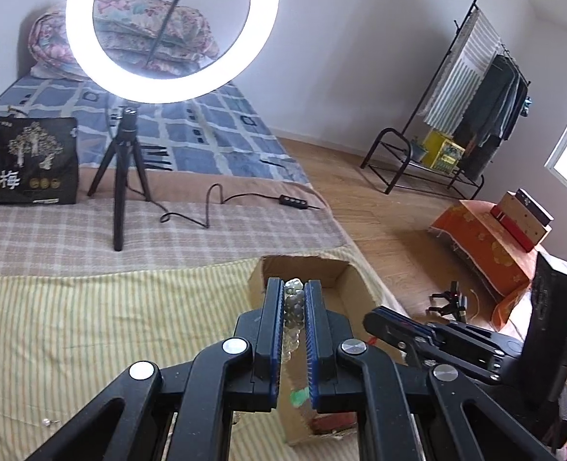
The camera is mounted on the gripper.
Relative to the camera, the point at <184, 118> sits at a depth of 851 millimeters.
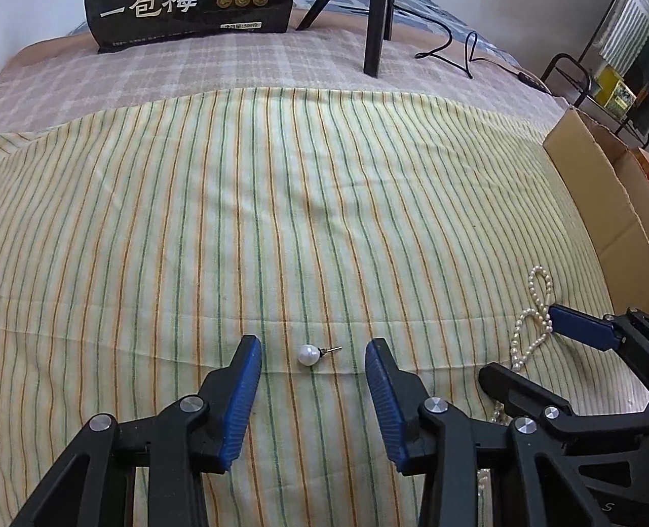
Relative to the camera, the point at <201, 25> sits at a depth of 243 millimeters.
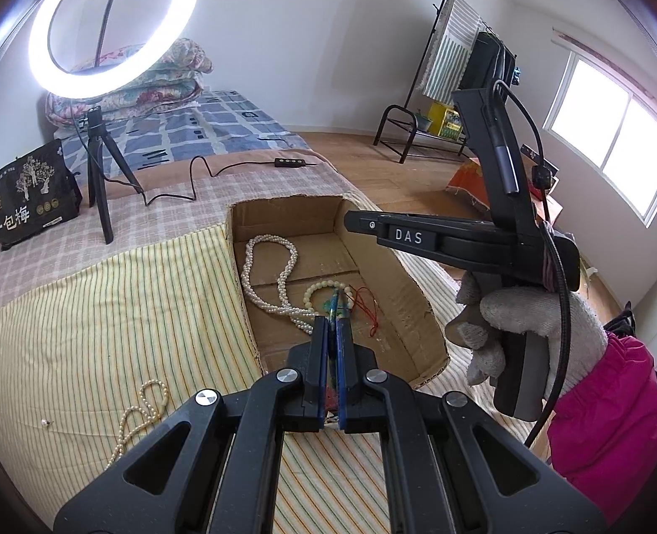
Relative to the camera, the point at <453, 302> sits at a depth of 349 millimeters.
